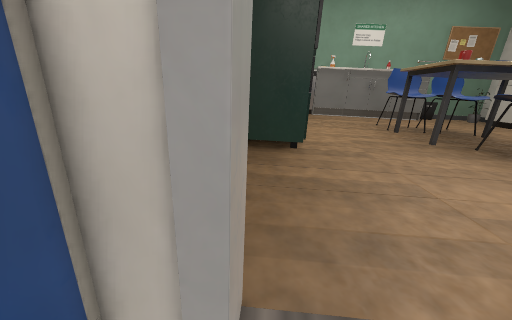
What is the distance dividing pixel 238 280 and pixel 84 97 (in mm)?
319

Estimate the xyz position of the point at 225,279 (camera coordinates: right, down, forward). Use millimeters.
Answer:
(-35, 135, 243)

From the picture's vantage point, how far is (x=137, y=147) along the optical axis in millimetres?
218

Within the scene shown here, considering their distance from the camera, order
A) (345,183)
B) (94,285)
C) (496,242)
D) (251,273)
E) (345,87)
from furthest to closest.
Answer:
(345,87)
(345,183)
(496,242)
(251,273)
(94,285)

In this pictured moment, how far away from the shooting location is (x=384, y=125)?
329.4 cm

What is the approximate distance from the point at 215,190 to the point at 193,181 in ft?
0.075

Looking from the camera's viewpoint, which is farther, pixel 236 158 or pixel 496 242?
pixel 496 242

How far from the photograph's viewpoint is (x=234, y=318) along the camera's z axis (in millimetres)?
322

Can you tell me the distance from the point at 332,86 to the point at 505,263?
4.068 meters

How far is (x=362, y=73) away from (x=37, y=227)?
4785mm

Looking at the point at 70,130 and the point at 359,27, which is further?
the point at 359,27

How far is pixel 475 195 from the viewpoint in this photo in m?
1.003

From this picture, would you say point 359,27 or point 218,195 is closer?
point 218,195

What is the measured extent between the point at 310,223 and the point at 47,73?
2.332 feet

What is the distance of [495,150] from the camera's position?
1958mm

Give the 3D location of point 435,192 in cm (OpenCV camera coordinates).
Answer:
(84.7, 15.3, 101.4)

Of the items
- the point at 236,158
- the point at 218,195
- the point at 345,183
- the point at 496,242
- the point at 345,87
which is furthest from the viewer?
the point at 345,87

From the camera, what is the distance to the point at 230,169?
20.3 centimetres

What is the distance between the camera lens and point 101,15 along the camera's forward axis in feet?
0.603

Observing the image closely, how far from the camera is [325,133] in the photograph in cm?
238.7

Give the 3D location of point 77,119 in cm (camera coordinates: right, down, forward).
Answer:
(-17.8, -4.0, 21.4)

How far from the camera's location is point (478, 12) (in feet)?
13.569

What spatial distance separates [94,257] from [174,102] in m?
0.230
